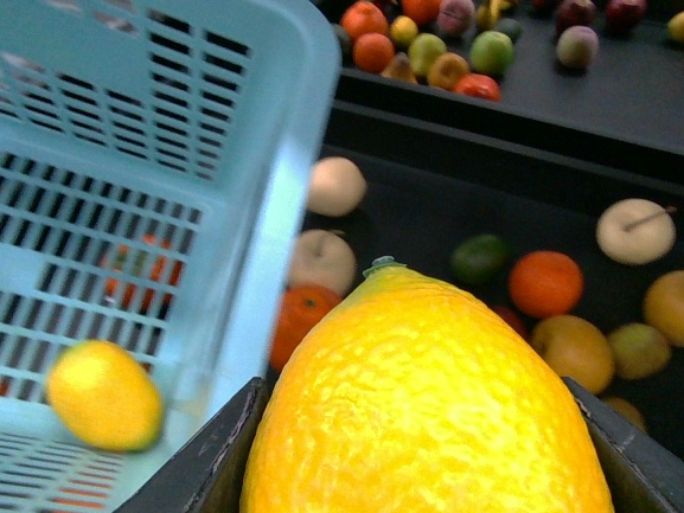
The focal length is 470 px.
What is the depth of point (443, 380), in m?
0.07
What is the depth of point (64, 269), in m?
0.35
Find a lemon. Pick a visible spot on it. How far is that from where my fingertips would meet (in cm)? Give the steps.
Where the fingertips would meet: pixel (405, 396), depth ≈ 10.0 cm
Lemon: pixel (428, 404), depth ≈ 6.5 cm
Forward = object depth − fingertip depth = 6.5 − 10.0 = -3.5 cm
Right of the fingertips ≈ 0.0 cm
Down from the fingertips ≈ -0.7 cm
Straight-line distance = √(forward² + right² + down²) = √((-3.5)² + 0.0² + (-0.7)²) = 3.6 cm
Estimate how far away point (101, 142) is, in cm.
36.0
